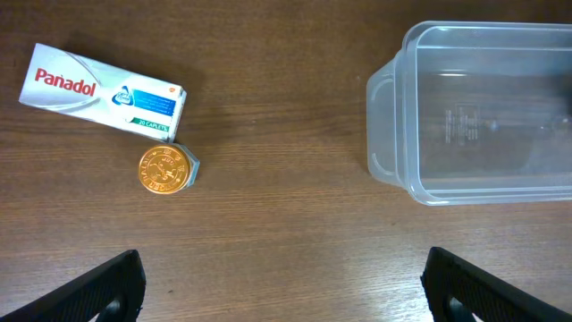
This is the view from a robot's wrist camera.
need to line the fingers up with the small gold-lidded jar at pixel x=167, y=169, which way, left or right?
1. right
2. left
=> 2
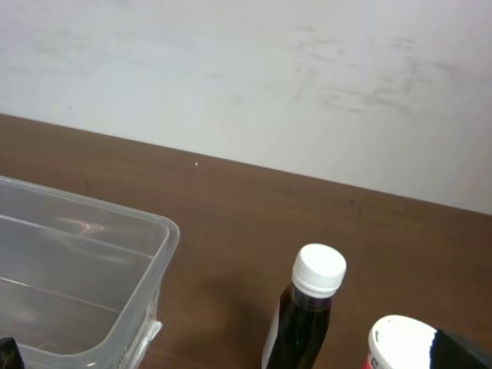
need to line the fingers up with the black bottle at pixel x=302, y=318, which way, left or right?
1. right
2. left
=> 1
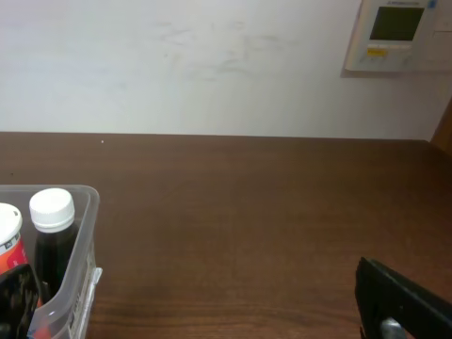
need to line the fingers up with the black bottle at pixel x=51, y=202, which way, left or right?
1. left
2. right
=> 1
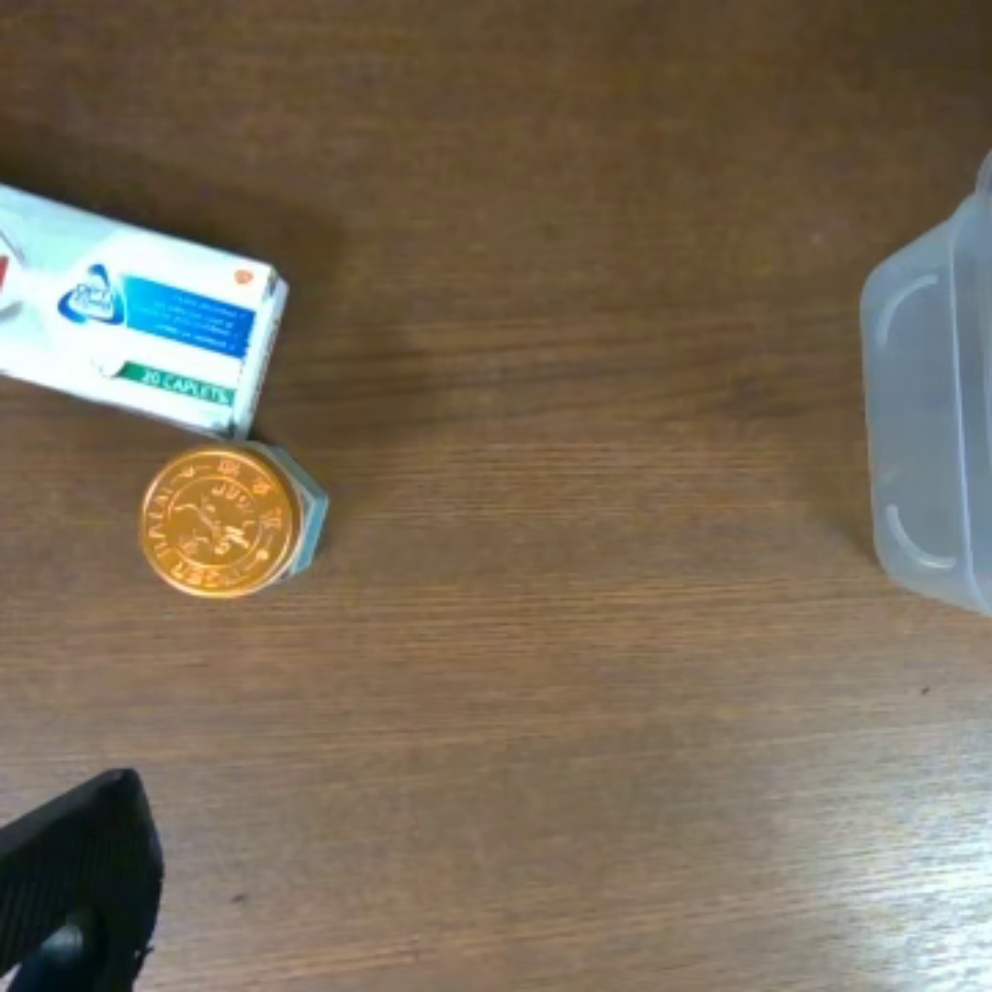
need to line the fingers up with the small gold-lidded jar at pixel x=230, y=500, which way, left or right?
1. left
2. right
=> 1
